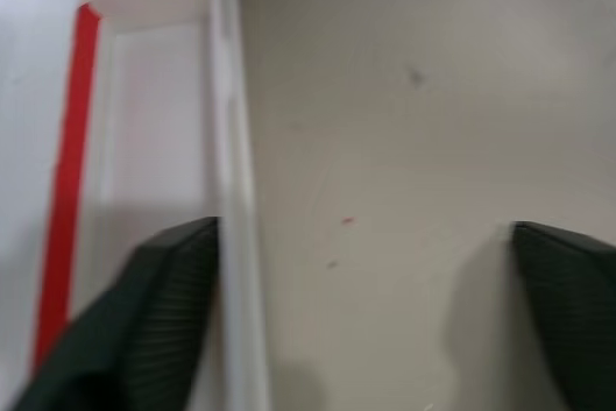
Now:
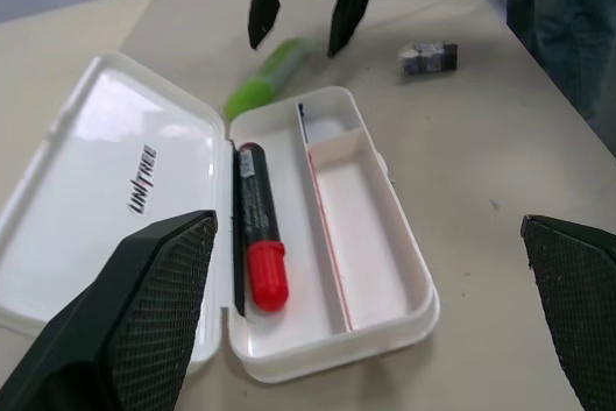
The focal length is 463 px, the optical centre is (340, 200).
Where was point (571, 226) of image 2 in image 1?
on the gripper
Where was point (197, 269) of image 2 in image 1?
on the gripper
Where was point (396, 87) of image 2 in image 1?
out of view
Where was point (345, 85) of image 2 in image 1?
out of view
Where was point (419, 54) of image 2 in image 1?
out of view
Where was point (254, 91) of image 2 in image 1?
out of view
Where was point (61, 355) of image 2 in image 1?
on the gripper
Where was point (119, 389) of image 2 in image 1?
on the gripper
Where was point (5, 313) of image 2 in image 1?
out of view
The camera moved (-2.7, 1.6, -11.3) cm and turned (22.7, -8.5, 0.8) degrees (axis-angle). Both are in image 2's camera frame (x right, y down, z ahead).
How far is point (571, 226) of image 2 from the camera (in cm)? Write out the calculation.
In image 1: it moves with the camera, so can't triangulate
Depth ≈ 9.0 cm
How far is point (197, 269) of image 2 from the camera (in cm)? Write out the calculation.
In image 1: it moves with the camera, so can't triangulate
Depth ≈ 9.1 cm
